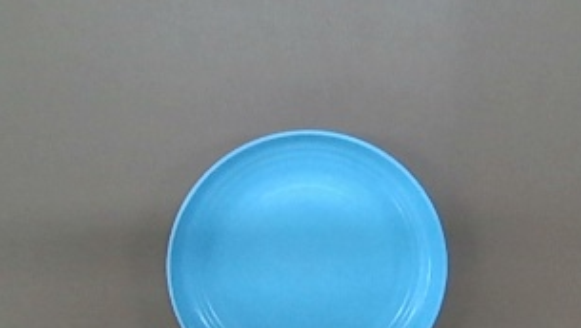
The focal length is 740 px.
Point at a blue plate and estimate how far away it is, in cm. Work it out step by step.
Pixel: (305, 246)
Endpoints: (168, 266), (446, 266)
Apparent span = 446 - 168 = 278 px
True span ≈ 19.6 cm
Distance from the camera = focal length * true span / apparent span = 740 * 19.6 / 278 = 52.2 cm
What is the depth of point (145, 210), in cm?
53.3
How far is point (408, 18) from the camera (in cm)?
50.9
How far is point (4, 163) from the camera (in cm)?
52.1
